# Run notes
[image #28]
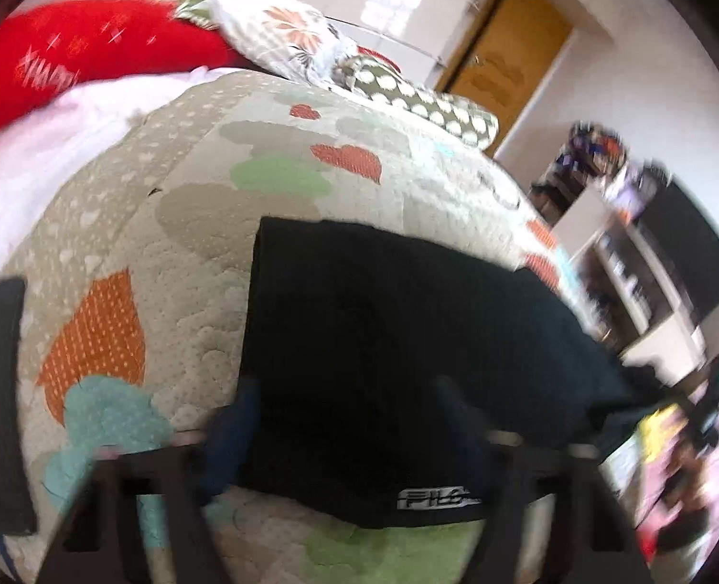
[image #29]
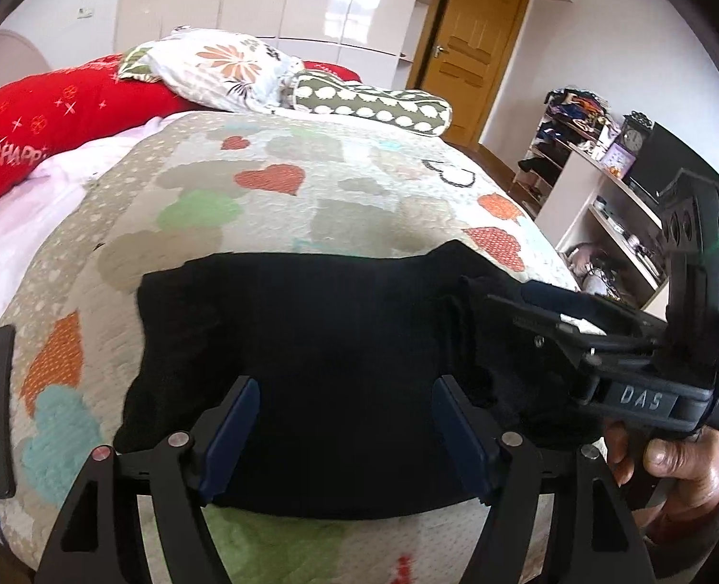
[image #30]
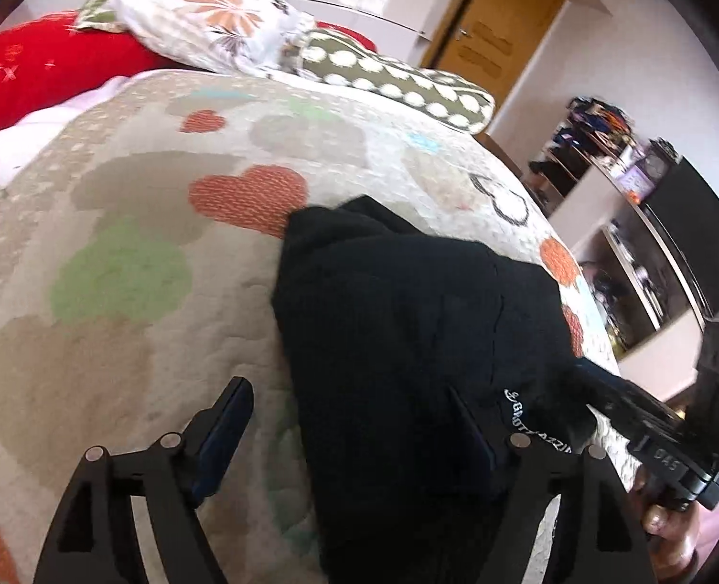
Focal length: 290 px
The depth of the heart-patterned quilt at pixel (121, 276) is 13 cm.
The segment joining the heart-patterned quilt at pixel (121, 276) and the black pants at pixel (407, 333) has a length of 16 cm.
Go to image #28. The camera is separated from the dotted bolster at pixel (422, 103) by 58 cm.
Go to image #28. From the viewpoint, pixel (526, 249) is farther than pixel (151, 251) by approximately 22 cm.
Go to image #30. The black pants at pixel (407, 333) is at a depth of 11 cm.
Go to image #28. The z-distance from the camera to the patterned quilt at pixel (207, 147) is 25 cm.
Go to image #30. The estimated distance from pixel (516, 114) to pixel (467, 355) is 314 cm.
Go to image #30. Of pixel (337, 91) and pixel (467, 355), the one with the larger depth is pixel (337, 91).
